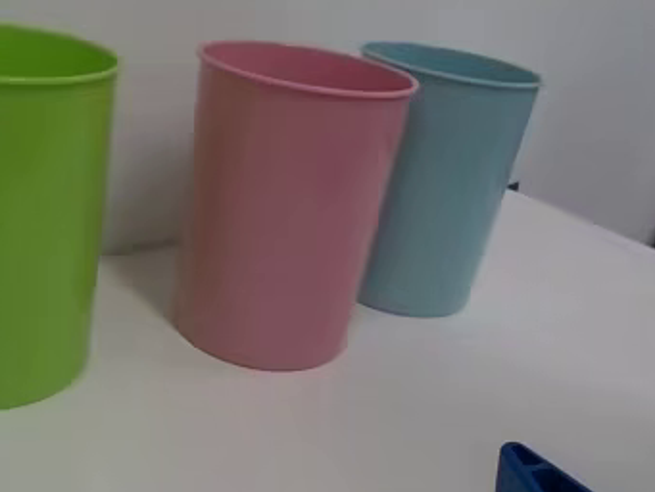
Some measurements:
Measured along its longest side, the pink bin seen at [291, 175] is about 0.266 m.
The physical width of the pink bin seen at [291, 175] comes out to 0.138 m.
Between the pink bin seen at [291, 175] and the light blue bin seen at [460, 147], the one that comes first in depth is the pink bin.
